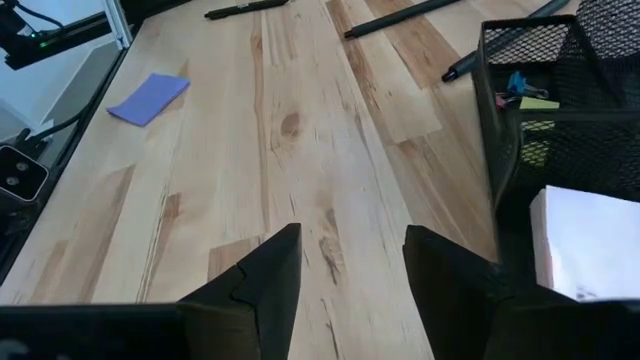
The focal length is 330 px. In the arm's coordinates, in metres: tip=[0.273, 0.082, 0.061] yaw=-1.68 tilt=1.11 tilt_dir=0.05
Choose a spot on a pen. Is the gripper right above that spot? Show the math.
Pen: pixel (461, 68)
Going straight down, the gripper lands at: (392, 314)
Offset right in the picture ≈ 0.079 m
Offset up in the picture ≈ 0.176 m
Picture right, in the arm's axes = (cos(yaw), sin(yaw)) = (cos(-1.68), sin(-1.68)) = (-0.109, -0.994)
Picture up, in the arm's axes = (-sin(yaw), cos(yaw)) = (0.994, -0.109)
Move = offset right × picture right + offset up × picture up = 0.079 × (-0.109, -0.994) + 0.176 × (0.994, -0.109) = (0.166, -0.098) m
New position = tip + move = (0.273, 0.082) + (0.166, -0.098) = (0.439, -0.016) m
Length of the move = √(0.166² + (-0.098)²) = 0.193 m
Lined up (within 0.02 m)? 0.193 ≥ 0.02, so no
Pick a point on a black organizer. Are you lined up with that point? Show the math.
Black organizer: pixel (567, 146)
Going straight down, the gripper lands at: (392, 314)
Offset right in the picture ≈ 0.090 m
Offset up in the picture ≈ 0.046 m
Picture right, in the arm's axes = (cos(yaw), sin(yaw)) = (cos(-1.68), sin(-1.68)) = (-0.109, -0.994)
Picture up, in the arm's axes = (-sin(yaw), cos(yaw)) = (0.994, -0.109)
Move = offset right × picture right + offset up × picture up = 0.090 × (-0.109, -0.994) + 0.046 × (0.994, -0.109) = (0.036, -0.094) m
New position = tip + move = (0.273, 0.082) + (0.036, -0.094) = (0.309, -0.012) m
Length of the move = √(0.036² + (-0.094)²) = 0.101 m
Lined up (within 0.02 m)? 0.101 ≥ 0.02, so no
